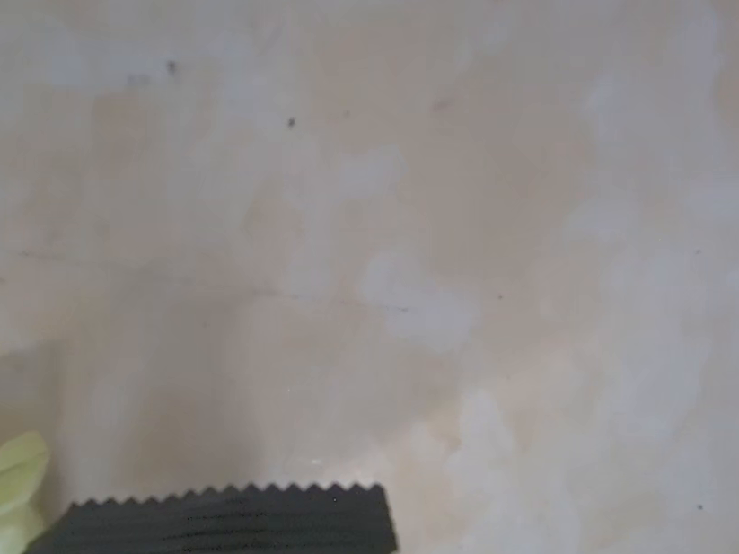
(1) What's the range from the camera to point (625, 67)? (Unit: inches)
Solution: 4.9 inches.
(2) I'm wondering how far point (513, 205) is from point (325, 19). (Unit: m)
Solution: 0.046 meters.
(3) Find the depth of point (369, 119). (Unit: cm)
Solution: 11.0 centimeters.
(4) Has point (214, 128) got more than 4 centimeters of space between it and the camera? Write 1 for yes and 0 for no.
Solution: 1
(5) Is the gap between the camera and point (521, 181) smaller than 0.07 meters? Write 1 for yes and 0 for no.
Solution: 0
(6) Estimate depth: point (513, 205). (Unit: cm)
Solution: 12.2 centimeters.
